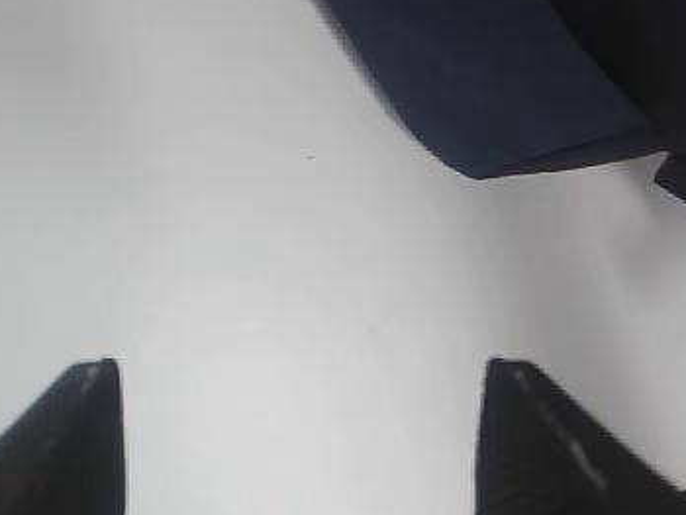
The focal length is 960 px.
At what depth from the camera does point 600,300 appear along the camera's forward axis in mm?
409

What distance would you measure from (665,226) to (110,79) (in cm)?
23.4

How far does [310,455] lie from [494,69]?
6.62 inches

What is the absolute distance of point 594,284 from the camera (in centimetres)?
40.7

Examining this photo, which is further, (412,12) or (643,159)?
(643,159)

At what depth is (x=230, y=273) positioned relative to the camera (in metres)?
0.363

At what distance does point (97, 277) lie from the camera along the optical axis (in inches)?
13.74

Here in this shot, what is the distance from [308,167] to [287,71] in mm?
37

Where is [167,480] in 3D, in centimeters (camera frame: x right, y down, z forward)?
(-6.6, 8.4, 36.7)

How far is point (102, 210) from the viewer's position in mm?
346

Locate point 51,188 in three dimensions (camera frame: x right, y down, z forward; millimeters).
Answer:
(-105, -24, 340)

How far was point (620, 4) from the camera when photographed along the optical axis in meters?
0.246

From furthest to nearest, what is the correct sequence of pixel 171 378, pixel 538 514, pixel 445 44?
pixel 171 378 → pixel 445 44 → pixel 538 514

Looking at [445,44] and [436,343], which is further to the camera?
[436,343]

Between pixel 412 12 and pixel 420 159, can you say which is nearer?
pixel 412 12

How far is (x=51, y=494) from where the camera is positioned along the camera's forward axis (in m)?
0.089

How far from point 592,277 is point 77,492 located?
335mm

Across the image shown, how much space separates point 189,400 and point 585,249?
171 millimetres

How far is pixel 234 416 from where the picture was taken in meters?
0.371

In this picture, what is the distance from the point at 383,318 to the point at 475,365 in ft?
0.144

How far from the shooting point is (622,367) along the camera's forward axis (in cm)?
41.6

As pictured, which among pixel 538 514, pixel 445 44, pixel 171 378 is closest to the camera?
pixel 538 514

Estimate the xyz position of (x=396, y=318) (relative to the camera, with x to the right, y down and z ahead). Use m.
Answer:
(0.021, 0.024, 0.384)
